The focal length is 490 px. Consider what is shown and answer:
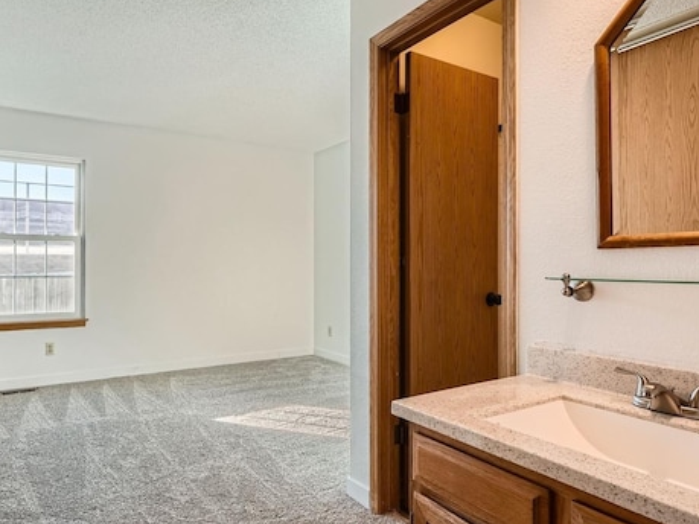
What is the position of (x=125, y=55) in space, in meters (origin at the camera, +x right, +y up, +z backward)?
(-1.44, 1.32, -3.02)

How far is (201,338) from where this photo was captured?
5.12 meters

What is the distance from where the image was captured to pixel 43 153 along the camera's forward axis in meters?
4.18

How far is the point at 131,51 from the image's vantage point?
2.95m

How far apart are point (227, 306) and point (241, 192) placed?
129 cm

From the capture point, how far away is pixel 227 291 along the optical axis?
17.4 feet

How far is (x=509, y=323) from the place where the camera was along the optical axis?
1.57m

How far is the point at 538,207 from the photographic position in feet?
4.96

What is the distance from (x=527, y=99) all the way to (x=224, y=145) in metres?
4.26

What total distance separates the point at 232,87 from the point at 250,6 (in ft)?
4.02

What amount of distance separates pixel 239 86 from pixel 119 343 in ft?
8.91

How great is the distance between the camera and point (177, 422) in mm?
3347

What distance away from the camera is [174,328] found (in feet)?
16.2

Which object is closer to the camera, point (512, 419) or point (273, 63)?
point (512, 419)

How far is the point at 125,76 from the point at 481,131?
8.30 feet

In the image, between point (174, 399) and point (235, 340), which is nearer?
point (174, 399)

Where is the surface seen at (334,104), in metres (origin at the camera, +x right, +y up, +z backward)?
(-0.14, 1.33, -4.13)

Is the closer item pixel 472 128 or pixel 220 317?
pixel 472 128

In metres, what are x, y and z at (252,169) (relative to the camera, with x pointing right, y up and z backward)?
(-1.12, 1.05, -5.47)

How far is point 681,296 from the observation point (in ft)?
3.98

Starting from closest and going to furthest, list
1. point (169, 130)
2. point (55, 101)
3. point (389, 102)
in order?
point (389, 102), point (55, 101), point (169, 130)

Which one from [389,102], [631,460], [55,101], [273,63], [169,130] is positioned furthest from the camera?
[169,130]

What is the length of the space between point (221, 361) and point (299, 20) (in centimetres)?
369
